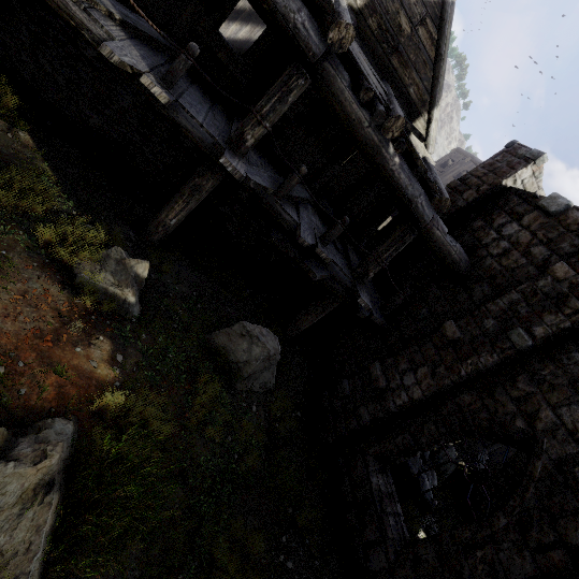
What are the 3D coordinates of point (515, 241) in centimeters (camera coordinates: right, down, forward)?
(549, -115, 874)

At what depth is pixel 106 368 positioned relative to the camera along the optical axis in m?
4.50

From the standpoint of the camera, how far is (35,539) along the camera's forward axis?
282 cm

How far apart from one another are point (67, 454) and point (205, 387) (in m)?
2.56

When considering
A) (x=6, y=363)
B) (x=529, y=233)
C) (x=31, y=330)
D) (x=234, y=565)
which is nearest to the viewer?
(x=6, y=363)

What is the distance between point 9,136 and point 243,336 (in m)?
5.62

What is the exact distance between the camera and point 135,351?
16.6 ft

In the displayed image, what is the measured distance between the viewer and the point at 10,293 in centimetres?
414

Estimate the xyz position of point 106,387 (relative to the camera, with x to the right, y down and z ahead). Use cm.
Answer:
(-231, 124, 417)

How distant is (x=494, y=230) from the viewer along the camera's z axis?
932 centimetres

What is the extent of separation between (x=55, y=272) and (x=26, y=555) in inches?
139

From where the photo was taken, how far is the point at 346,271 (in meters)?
8.45

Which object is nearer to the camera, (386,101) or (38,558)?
(38,558)

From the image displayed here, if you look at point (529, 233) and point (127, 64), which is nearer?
point (127, 64)

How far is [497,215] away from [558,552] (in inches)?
297

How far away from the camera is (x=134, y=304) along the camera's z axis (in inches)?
212

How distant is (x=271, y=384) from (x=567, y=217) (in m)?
7.76

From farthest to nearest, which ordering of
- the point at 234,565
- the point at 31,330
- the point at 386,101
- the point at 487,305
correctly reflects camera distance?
the point at 487,305
the point at 386,101
the point at 234,565
the point at 31,330

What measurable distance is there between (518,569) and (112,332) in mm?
7170

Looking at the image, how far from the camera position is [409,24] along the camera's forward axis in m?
7.85

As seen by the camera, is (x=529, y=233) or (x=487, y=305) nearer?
(x=487, y=305)

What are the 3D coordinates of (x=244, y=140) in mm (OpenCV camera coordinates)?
(-825, -2653, 6273)

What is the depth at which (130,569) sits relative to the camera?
3.60 meters
